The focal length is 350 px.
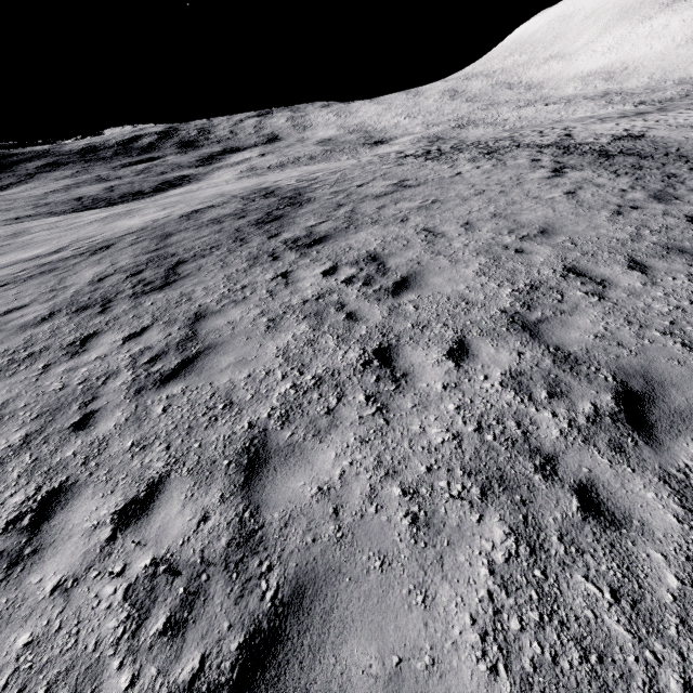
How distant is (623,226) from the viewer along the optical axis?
7.75m

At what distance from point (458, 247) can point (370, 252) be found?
2054mm

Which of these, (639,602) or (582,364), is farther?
(582,364)

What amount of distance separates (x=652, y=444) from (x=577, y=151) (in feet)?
63.4

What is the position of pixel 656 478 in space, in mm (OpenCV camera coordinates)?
(2644, 1121, 2953)

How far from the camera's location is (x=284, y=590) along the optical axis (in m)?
2.62

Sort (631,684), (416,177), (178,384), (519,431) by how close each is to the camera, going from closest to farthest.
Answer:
(631,684) < (519,431) < (178,384) < (416,177)

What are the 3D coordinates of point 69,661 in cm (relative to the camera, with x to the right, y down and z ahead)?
(-194, 221, 243)

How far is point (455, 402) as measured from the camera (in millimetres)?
3982

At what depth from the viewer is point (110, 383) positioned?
5277mm

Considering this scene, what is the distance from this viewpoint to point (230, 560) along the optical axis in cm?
285

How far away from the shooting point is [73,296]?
29.2 feet

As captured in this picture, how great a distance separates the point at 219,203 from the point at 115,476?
17928 mm

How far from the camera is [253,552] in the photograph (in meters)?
2.88

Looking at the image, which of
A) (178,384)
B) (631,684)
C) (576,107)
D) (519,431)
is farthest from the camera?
(576,107)

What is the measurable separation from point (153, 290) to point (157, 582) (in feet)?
23.7

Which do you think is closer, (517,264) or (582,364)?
(582,364)

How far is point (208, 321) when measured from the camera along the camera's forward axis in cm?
661

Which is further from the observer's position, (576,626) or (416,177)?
(416,177)

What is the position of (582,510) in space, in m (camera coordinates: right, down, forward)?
(1.91, 1.33, 2.81)

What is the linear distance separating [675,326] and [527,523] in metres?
3.81

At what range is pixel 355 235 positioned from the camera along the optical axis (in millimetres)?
9930

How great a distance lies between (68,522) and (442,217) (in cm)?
1044
